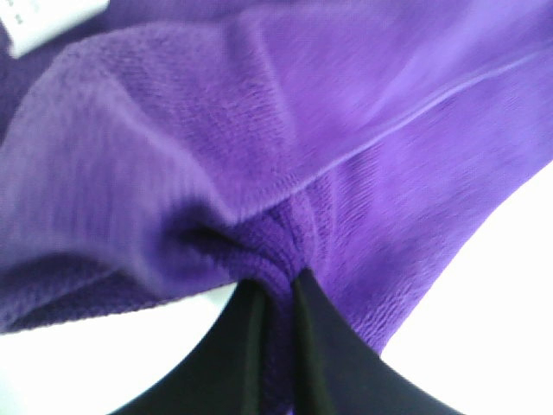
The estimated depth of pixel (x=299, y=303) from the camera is 96mm.
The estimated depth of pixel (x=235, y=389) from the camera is 65mm.
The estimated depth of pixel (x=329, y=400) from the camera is 62mm.
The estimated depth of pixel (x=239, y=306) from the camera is 95mm.
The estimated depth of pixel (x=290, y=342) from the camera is 102mm.
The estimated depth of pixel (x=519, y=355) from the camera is 255mm.
